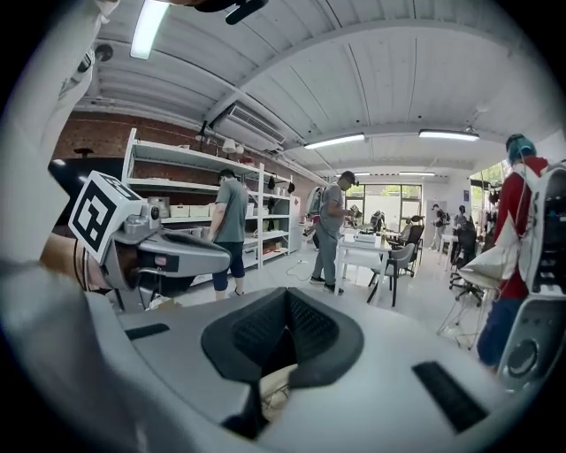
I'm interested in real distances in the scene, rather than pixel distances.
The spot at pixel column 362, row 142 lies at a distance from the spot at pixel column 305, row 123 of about 154 cm.
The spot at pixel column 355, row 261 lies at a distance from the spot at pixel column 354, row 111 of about 244 cm.
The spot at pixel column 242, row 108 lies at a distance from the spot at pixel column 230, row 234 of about 204 cm.
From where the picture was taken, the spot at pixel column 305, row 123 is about 231 cm away.
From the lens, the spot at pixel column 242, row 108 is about 170 cm away.
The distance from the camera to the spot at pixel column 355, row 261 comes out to 150 cm.
